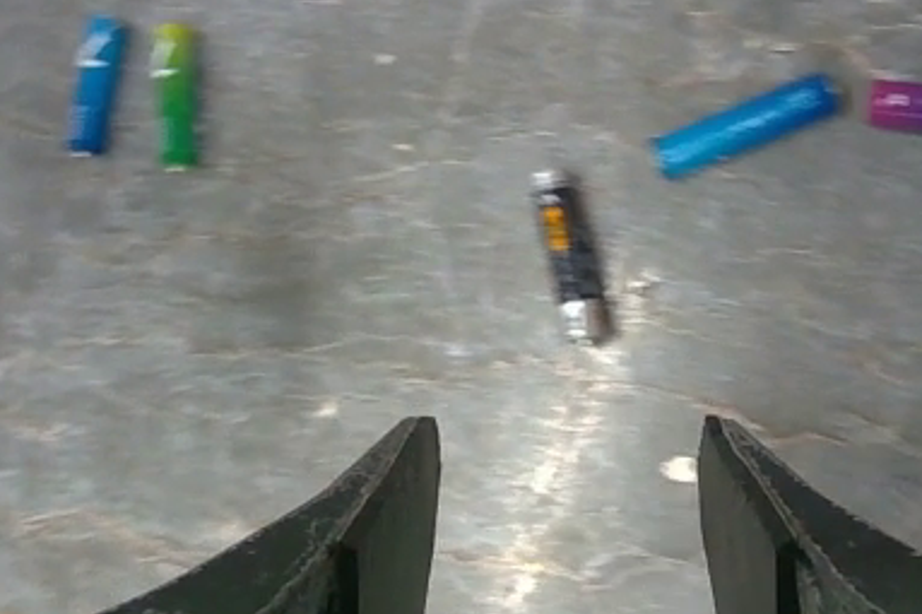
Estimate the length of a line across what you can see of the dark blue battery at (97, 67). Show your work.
Physical size: about 4.3 cm
Edges: (83, 155), (106, 15)
Size in pixels = sqrt((106 - 83)^2 + (155 - 15)^2) = 142 px
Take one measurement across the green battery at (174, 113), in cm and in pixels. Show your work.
Physical size: about 4.2 cm
Edges: (174, 25), (174, 167)
Size in pixels = 167 - 25 = 142 px
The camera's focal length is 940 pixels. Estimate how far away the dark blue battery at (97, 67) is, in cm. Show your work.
Depth = focal length * physical size / size in pixels = 940 * 4.3 / 142 = 28.5 cm
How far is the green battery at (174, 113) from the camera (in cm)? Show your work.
Depth = focal length * physical size / size in pixels = 940 * 4.2 / 142 = 27.8 cm
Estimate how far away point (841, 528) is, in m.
0.098
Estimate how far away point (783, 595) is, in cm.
9.1
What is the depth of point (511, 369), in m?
0.238
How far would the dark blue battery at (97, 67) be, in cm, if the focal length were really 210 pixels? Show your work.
Depth = focal length * physical size / size in pixels = 210 * 4.3 / 142 = 6.4 cm
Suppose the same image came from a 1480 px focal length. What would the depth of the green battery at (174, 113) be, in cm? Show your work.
Depth = focal length * physical size / size in pixels = 1480 * 4.2 / 142 = 43.8 cm
